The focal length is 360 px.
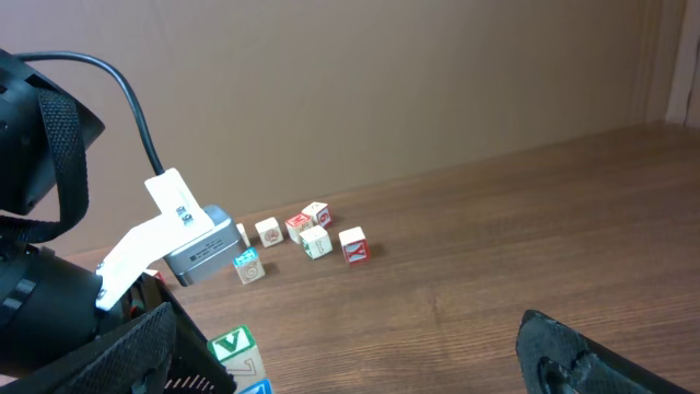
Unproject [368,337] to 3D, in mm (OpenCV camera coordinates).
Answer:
(20, 131, 329)

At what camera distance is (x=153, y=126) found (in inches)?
23.05

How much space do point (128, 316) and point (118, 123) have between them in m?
0.51

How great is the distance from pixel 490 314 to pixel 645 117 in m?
0.54

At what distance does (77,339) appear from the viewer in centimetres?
16.8

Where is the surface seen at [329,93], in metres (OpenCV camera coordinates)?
(-0.027, -0.166, 0.574)

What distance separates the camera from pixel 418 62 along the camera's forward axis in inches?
21.97

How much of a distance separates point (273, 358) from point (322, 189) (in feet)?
1.16

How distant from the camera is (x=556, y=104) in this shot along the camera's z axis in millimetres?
593

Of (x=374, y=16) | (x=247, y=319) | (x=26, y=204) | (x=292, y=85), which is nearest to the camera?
(x=26, y=204)

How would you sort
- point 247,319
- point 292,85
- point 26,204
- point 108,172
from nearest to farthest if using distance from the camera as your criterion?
1. point 26,204
2. point 247,319
3. point 292,85
4. point 108,172

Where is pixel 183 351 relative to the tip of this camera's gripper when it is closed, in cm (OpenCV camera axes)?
(-9.1, 5.2, 10.2)

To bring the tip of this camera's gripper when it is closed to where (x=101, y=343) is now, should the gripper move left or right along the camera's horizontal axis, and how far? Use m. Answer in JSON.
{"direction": "left", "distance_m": 0.050}

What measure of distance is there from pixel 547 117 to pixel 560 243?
310mm

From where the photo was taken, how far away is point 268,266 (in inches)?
18.78

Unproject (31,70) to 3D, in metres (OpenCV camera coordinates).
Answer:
(-0.140, -0.056, 0.156)

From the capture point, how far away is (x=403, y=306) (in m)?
0.35

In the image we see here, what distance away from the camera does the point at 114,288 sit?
0.19 metres

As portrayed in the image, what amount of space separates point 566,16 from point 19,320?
2.282 ft

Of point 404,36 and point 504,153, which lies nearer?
point 404,36

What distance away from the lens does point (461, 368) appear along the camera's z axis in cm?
27.9

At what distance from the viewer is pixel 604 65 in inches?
22.35

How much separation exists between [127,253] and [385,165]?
18.94 inches

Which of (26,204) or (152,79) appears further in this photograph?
(152,79)

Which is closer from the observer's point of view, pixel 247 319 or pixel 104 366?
pixel 104 366

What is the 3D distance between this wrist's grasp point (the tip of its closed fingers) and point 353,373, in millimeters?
233

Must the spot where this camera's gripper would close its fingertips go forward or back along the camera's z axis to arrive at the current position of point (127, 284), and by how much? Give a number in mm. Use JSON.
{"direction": "forward", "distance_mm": 93}
